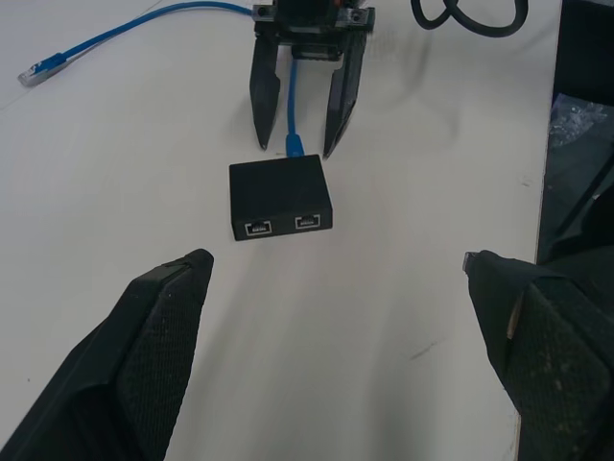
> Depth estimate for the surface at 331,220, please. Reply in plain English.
Close to 21.4 cm.
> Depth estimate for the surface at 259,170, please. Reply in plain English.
Close to 22.7 cm.
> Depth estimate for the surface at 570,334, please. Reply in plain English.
Close to 6.2 cm.
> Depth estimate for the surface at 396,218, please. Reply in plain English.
Close to 21.8 cm.
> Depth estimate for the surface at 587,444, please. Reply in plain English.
Close to 5.8 cm.
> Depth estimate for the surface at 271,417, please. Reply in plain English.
Close to 16.6 cm.
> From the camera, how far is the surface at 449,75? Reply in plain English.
29.2 cm or so.
